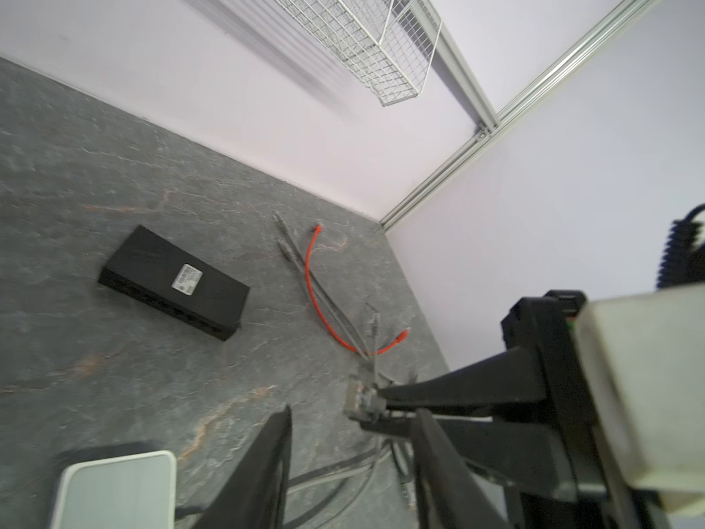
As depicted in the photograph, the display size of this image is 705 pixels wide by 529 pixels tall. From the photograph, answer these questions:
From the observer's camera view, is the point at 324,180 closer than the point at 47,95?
No

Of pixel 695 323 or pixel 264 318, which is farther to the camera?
pixel 264 318

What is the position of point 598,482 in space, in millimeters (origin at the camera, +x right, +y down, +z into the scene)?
(83, 69, 103)

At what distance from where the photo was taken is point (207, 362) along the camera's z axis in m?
0.325

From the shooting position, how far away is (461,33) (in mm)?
566

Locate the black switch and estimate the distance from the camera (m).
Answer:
(173, 281), 0.318 m

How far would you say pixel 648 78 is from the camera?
639mm

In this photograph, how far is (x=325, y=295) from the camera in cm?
54.1

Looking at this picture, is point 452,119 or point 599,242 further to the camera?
point 452,119

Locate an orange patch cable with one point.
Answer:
(309, 284)

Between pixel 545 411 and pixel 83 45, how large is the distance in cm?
59.9

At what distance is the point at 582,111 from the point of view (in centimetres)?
70.5

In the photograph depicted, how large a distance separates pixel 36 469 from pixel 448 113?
0.843 meters

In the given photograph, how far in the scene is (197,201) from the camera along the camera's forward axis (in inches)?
17.26

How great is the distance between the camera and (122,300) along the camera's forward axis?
0.297 metres

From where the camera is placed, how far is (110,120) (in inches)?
15.86

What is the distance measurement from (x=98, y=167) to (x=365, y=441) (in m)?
0.482

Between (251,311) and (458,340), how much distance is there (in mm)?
587

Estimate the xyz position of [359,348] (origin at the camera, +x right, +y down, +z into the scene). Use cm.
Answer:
(1.2, 13.7, 52.3)
